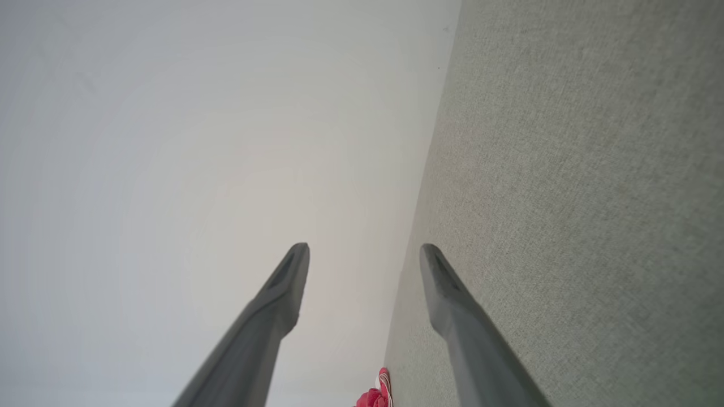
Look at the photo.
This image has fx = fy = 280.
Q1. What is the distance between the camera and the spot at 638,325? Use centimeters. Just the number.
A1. 11.2

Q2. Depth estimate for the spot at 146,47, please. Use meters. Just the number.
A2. 0.493

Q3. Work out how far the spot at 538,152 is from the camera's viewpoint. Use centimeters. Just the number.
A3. 17.1

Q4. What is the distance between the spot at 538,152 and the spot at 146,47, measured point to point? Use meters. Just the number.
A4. 0.648

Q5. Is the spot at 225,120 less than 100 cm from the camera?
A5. Yes

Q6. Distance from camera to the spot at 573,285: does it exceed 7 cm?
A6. Yes

